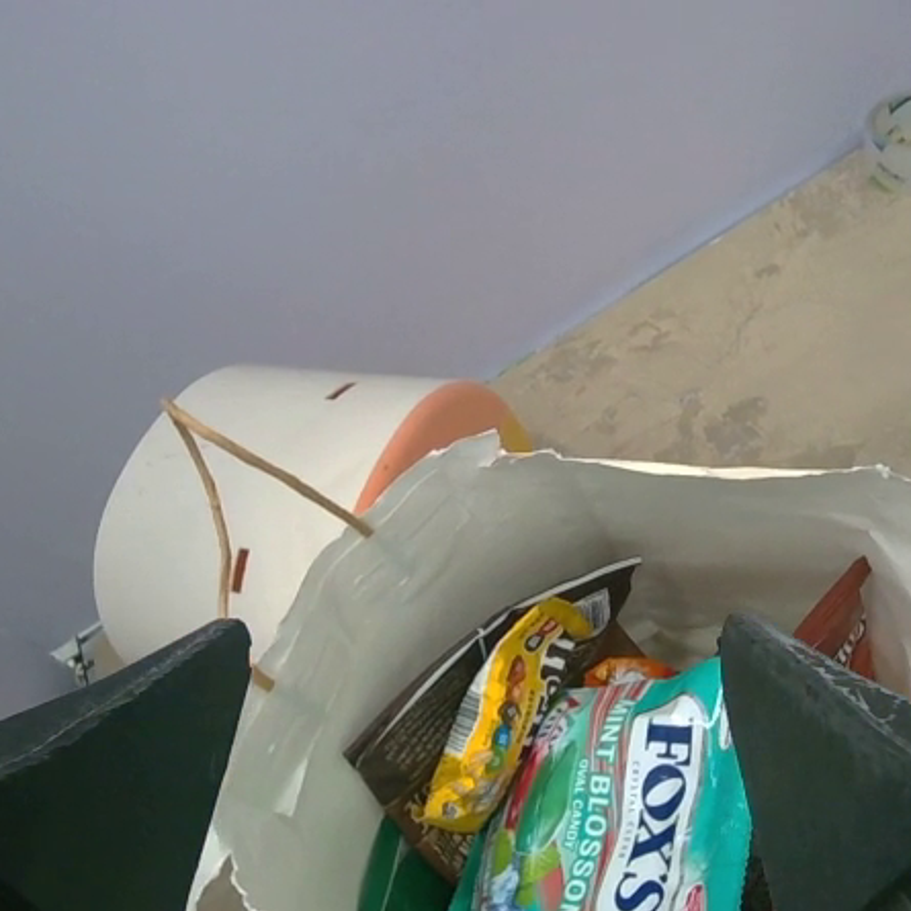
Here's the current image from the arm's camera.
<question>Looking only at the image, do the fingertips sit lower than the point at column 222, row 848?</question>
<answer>No.</answer>
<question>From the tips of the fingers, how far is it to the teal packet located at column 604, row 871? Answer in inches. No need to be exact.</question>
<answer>8 inches away.</answer>
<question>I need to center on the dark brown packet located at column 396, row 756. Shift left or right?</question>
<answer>Left.</answer>
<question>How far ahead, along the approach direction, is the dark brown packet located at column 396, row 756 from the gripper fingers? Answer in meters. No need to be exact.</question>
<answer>About 0.07 meters.</answer>
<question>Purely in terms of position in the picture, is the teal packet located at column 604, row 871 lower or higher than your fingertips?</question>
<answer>In the picture, the teal packet located at column 604, row 871 appears lower than the fingertips.</answer>
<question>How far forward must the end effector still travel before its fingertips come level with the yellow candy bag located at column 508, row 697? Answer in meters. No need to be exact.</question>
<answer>0.10 meters forward.</answer>
